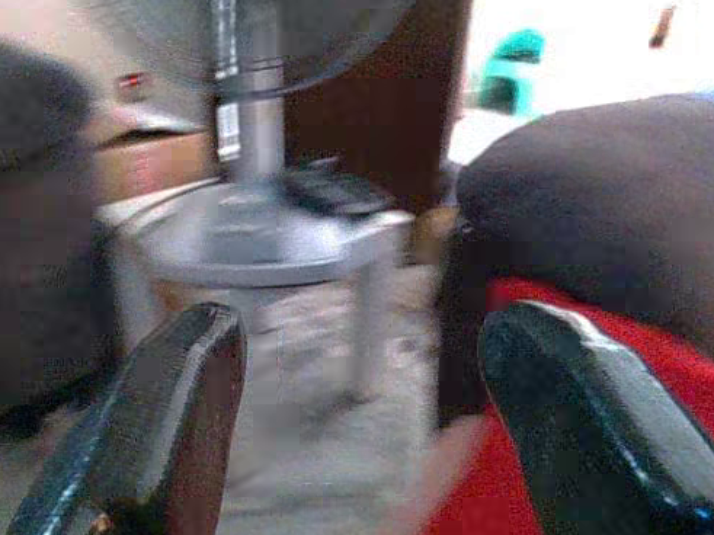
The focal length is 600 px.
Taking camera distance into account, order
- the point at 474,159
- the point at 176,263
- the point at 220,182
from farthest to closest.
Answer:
1. the point at 220,182
2. the point at 176,263
3. the point at 474,159

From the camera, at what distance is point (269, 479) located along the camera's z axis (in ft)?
2.860

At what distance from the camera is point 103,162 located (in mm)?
915

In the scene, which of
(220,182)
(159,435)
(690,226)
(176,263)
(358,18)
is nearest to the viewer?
(159,435)

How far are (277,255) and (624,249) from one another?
406 millimetres

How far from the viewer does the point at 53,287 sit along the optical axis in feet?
2.736

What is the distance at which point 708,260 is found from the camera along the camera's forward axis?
0.442 metres

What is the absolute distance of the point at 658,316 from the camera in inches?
17.19

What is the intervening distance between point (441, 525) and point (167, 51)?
0.520m

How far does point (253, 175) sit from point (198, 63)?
223 millimetres

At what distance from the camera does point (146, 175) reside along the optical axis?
971mm

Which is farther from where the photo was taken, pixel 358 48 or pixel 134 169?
pixel 134 169

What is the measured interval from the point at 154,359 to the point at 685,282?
447mm

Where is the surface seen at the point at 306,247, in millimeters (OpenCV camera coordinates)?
(-65, -25, 741)

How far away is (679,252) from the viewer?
438mm

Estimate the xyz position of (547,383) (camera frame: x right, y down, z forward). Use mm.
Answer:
(26, 16, 80)

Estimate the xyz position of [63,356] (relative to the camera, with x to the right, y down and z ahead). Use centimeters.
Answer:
(-45.7, 13.9, 87.8)

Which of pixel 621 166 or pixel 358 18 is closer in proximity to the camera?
pixel 621 166

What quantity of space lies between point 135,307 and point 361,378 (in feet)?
1.305

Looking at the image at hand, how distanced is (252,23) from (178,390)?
59.6 centimetres

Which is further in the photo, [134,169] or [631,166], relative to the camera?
[134,169]

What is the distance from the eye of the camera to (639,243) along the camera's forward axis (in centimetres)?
44.4

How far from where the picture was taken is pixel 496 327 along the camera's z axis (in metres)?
0.102
